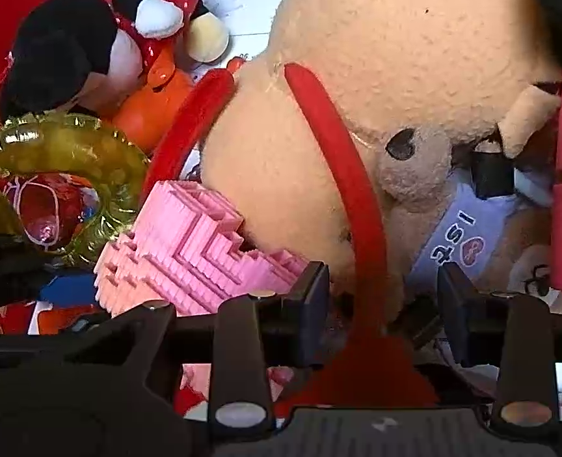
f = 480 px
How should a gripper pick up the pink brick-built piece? Hold it gently and evenly around its solid body, since squeezing hard could break small bricks loose.
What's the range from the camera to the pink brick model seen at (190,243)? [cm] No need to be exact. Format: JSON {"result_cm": 18}
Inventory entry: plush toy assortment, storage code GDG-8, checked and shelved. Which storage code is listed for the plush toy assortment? The listed storage code is GDG-8.
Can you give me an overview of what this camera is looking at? The view shows a crowded pile of soft toys and colorful items, with a big tan plush filling much of the upper area. A pink model made of small bricks, a shiny gold inflated item and a fuzzy red item with two long strips are also there. Dark gripper parts show along the bottom.
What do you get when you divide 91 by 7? It comes to 13
